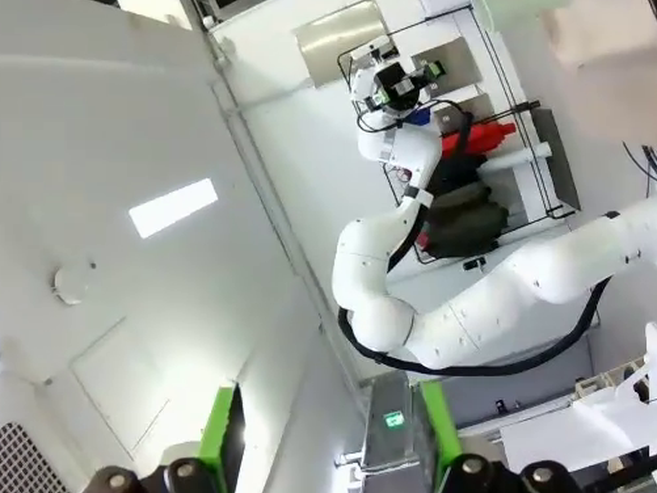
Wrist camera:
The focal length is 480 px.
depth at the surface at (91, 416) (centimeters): 151
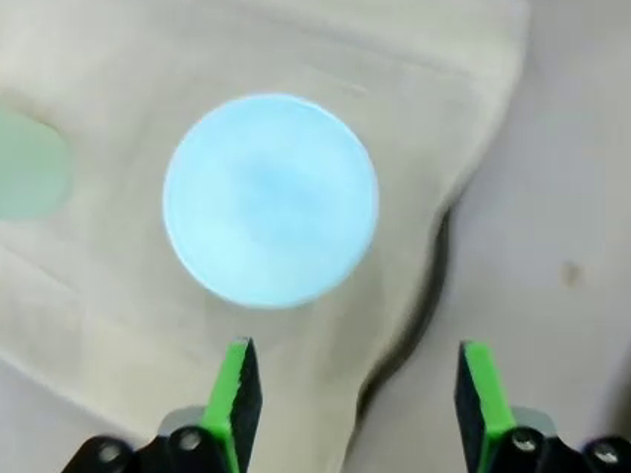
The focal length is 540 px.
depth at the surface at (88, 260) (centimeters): 35
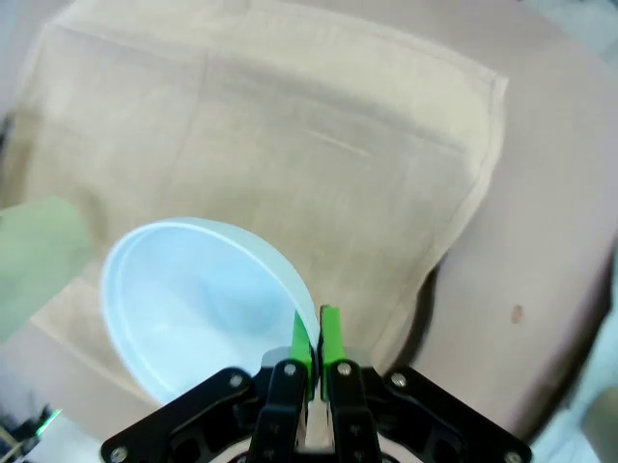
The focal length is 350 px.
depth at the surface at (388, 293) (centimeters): 25
